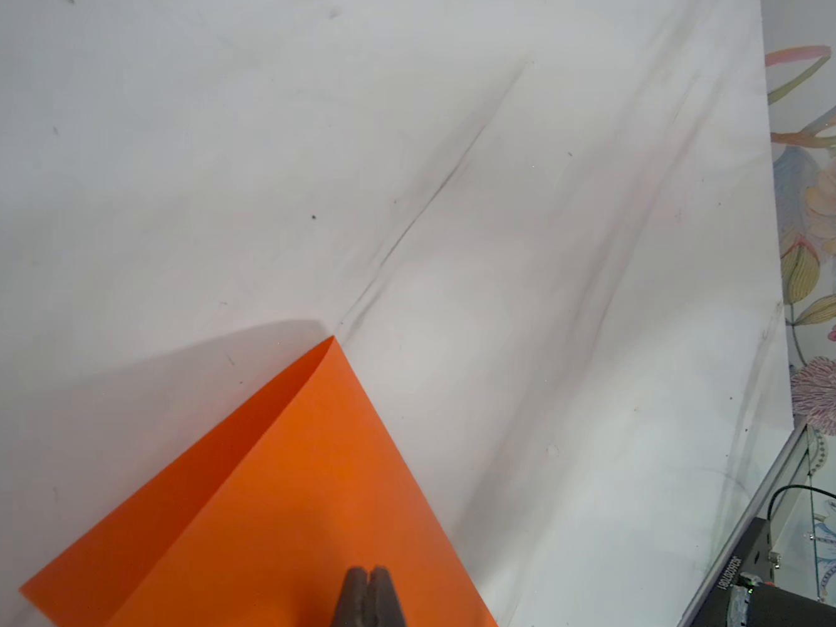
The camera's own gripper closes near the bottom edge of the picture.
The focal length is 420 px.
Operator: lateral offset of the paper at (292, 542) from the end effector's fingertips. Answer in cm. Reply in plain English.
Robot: The TCP must translate sideways to align with the paper at (292, 542), by 1.9 centimeters left.
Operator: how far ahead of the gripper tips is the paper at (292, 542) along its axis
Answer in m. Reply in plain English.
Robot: The paper at (292, 542) lies ahead of the gripper tips, along the gripper axis, by 0.018 meters.
